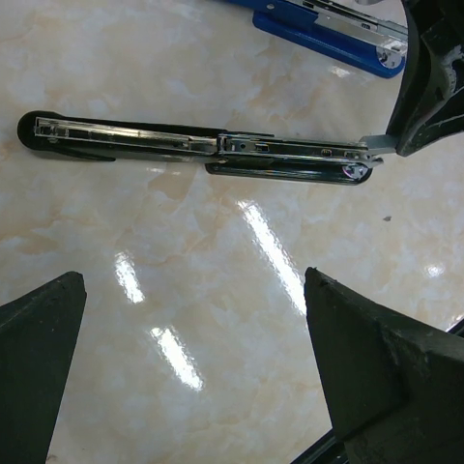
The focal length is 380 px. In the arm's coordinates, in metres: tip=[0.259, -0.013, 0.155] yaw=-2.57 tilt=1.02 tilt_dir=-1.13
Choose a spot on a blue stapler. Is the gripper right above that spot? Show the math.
Blue stapler: at (370, 43)
Going straight down, the gripper lands at: (154, 283)
Error right in the picture ~ 0.189 m
Error up in the picture ~ 0.210 m
Picture right, in the arm's axes = (cos(yaw), sin(yaw)) = (cos(-2.57), sin(-2.57)) = (-0.841, -0.541)
Picture up, in the arm's axes = (-sin(yaw), cos(yaw)) = (0.541, -0.841)
Move = error right * picture right + error up * picture up = 0.189 * (-0.841, -0.541) + 0.210 * (0.541, -0.841) = (-0.045, -0.279) m
Goal = tip + move = (0.259, -0.013) + (-0.045, -0.279) = (0.214, -0.292) m
Length of the move = sqrt((-0.045)**2 + (-0.279)**2) = 0.283 m
Lined up (within 0.02 m)? 0.283 >= 0.02, so no
